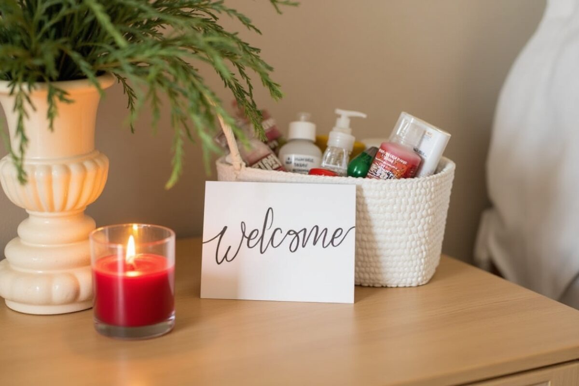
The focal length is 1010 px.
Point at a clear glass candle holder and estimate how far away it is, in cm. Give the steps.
Location: (133, 281)
Opposite edges: (131, 224), (135, 338)
Size in the image = √((135 - 131)² + (338 - 224)²) = 114 px
True size ≈ 10.3 cm
Distance from the camera = focal length · true size / size in the image = 1010 · 10.3 / 114 = 91.3 cm
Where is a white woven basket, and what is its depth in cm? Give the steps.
Location: (378, 218)
Opposite edges: (222, 157), (440, 244)
Size in the image = √((440 - 222)² + (244 - 157)²) = 235 px
True size ≈ 23.9 cm
Distance from the camera = focal length · true size / size in the image = 1010 · 23.9 / 235 = 102.7 cm
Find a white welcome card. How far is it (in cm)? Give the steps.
Location: (278, 241)
Opposite edges: (203, 240), (353, 242)
Size in the image = √((353 - 203)² + (242 - 240)²) = 150 px
True size ≈ 15.0 cm
Distance from the camera = focal length · true size / size in the image = 1010 · 15.0 / 150 = 101.0 cm
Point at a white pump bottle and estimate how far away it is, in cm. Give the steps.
Location: (340, 143)
Opposite edges: (333, 171), (348, 110)
Size in the image = √((348 - 333)² + (171 - 110)²) = 63 px
True size ≈ 6.6 cm
Distance from the camera = focal length · true size / size in the image = 1010 · 6.6 / 63 = 105.8 cm
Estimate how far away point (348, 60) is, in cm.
124.1
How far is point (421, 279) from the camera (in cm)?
105.0
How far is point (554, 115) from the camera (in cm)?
122.1
